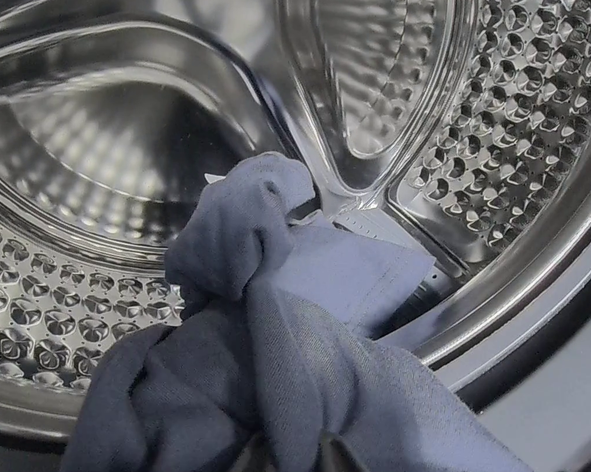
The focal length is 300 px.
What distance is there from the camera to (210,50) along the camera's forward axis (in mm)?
205

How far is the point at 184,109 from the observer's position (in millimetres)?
226

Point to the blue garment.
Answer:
(279, 354)

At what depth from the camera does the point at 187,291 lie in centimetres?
14.8

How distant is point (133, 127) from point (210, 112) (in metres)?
0.062

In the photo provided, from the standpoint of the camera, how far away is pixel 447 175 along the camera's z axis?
0.289m

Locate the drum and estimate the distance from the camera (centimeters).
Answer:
(83, 118), 19.7 centimeters

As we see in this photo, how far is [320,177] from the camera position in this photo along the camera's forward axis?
0.302 meters

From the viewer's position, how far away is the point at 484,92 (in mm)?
252

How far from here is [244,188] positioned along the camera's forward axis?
14.8 cm

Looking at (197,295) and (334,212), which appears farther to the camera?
(334,212)

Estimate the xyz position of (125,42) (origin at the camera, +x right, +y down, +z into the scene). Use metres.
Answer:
(-0.120, -0.142, 0.182)

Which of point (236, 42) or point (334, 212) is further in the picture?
point (334, 212)

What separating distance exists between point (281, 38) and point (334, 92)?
69 millimetres

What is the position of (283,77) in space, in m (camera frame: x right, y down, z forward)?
(-0.009, -0.129, 0.233)

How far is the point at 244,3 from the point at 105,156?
158mm

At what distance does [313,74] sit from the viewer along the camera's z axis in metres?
0.239

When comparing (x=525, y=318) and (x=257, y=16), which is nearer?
(x=525, y=318)

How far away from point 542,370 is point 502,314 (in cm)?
3.0
